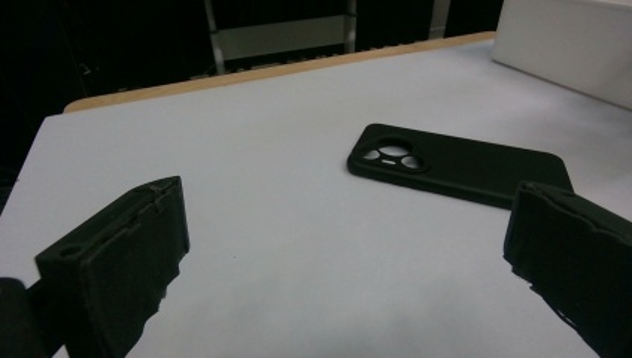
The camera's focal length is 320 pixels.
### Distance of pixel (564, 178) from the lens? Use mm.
243 mm.

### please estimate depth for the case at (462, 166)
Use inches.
10 in.

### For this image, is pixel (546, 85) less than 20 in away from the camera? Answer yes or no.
Yes.

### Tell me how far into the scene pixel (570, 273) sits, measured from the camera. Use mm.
70 mm.

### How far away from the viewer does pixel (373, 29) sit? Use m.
2.27 m.

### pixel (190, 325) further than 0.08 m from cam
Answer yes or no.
Yes.

